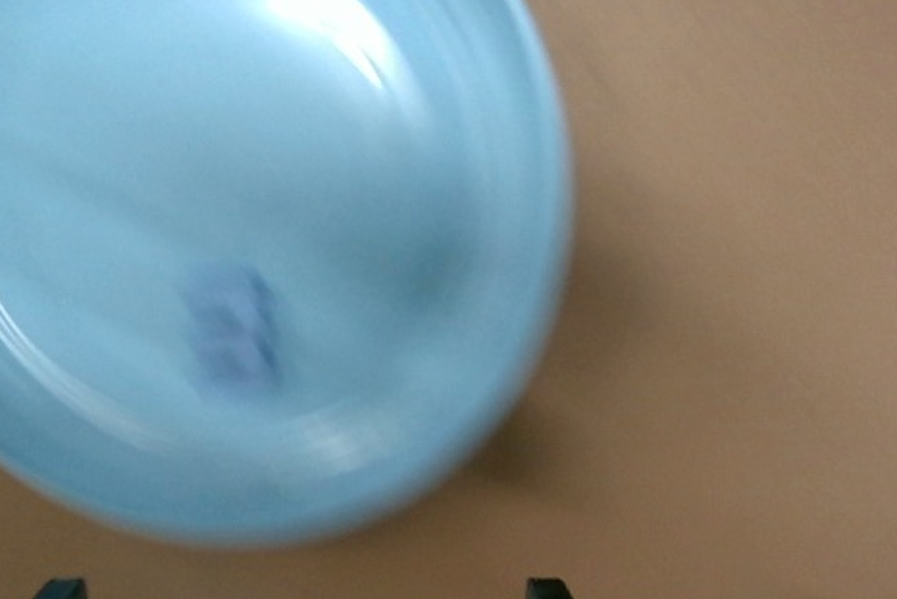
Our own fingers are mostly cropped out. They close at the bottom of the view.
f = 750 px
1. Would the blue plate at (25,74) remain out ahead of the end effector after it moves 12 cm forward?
No.
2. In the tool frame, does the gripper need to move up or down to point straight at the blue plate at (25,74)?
The gripper should go up.
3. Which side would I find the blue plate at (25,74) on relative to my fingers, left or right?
Left, as far as I can tell.
